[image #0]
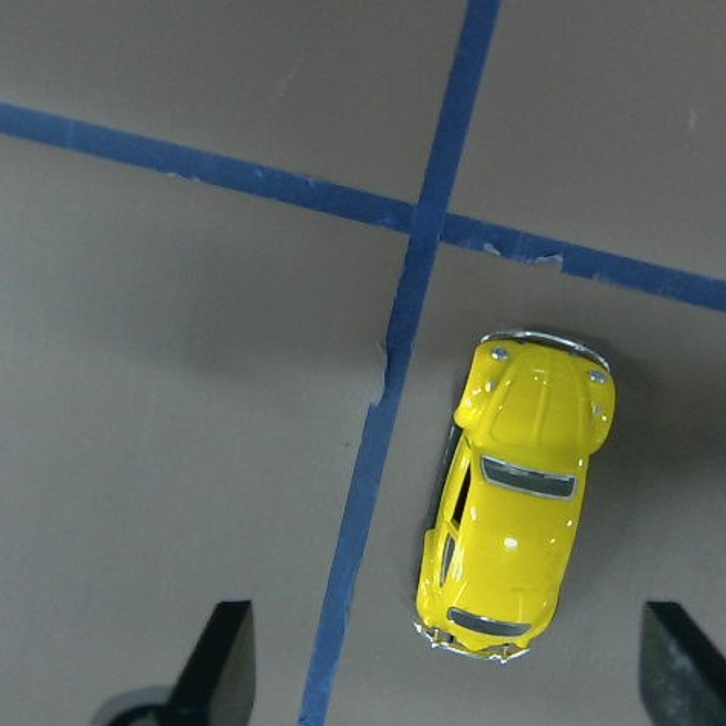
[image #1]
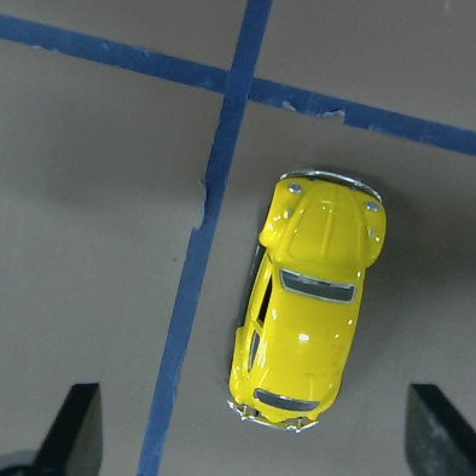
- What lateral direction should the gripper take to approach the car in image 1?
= right
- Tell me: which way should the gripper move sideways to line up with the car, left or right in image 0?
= right
